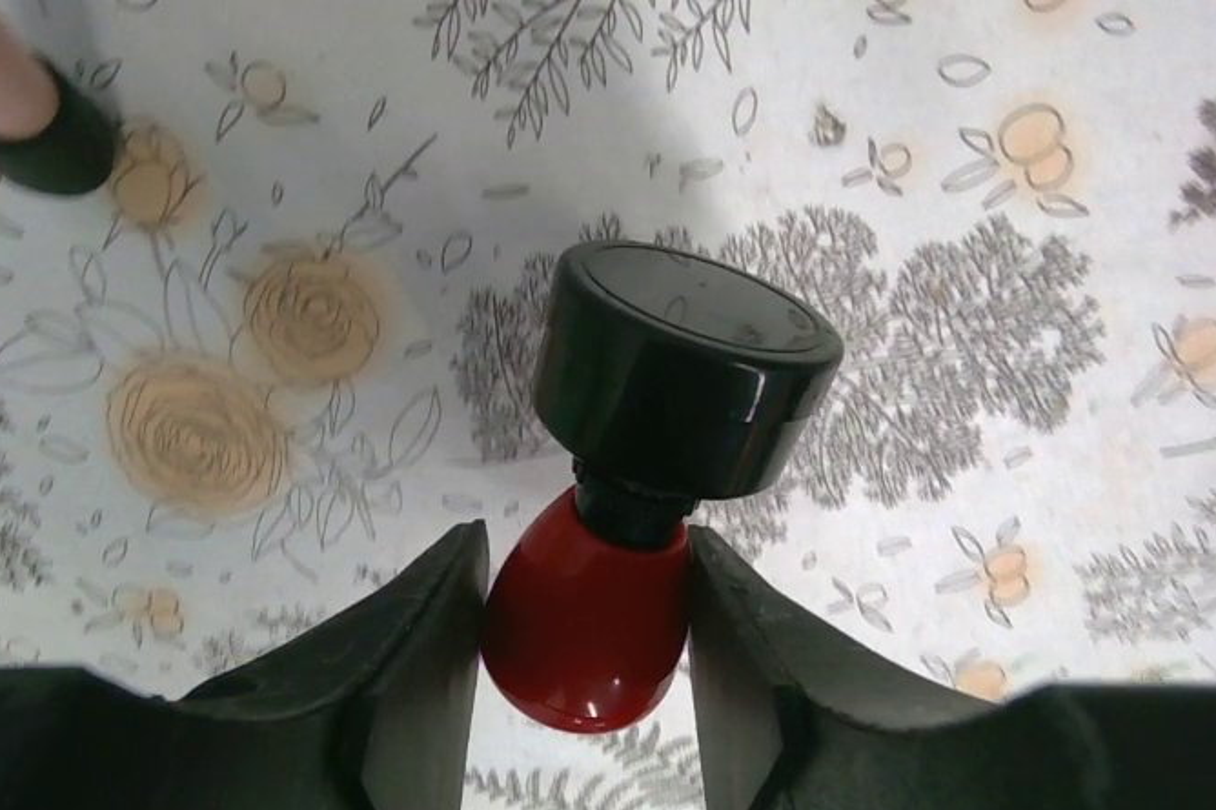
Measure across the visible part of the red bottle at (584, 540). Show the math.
Actual span: about 7.5 cm
Opposite edges: (506, 698), (722, 266)
Span in pixels = sqrt((722 - 506)^2 + (698 - 266)^2) = 483 px
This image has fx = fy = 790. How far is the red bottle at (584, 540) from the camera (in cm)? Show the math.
Distance from the camera = focal length * actual span / span in pixels = 790 * 7.5 / 483 = 12.3 cm
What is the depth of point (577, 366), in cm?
10.0
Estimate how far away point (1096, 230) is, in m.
0.15
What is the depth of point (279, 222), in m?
0.15
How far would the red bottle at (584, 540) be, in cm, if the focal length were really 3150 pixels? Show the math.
Distance from the camera = focal length * actual span / span in pixels = 3150 * 7.5 / 483 = 48.9 cm
